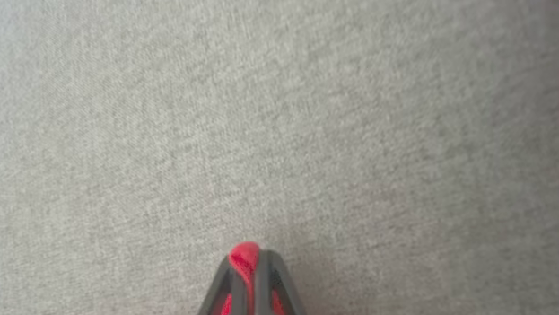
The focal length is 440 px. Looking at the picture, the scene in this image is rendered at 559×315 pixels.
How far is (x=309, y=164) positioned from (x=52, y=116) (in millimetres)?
125

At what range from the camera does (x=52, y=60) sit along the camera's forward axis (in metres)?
0.20

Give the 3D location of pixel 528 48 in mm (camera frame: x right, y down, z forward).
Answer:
(50, -21, 95)

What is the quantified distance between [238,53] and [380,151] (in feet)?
0.19

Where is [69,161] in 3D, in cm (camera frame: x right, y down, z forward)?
(-8.3, 0.1, 17.6)

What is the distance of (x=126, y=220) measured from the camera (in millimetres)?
151

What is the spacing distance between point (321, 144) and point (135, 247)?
7.4 centimetres

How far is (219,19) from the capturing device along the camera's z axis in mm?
148

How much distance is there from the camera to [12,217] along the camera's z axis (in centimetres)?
19.0

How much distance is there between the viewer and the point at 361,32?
118 millimetres

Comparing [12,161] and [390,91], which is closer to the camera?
[390,91]

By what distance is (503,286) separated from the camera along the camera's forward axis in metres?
0.09

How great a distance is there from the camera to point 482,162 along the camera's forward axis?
9.4 centimetres

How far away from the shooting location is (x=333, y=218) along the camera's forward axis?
109mm

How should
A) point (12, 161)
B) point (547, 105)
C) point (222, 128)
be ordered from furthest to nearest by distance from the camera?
1. point (12, 161)
2. point (222, 128)
3. point (547, 105)

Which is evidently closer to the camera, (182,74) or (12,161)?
(182,74)

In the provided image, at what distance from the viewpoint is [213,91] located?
14.2 centimetres

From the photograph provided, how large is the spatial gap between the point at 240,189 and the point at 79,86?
0.10m

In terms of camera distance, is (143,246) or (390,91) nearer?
(390,91)

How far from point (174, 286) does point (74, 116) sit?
0.286 ft

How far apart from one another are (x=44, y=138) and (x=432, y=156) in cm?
15.9

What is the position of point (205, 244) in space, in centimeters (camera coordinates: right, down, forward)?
(-2.2, 2.5, 12.9)

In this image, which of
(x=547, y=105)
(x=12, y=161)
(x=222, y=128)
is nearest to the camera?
(x=547, y=105)
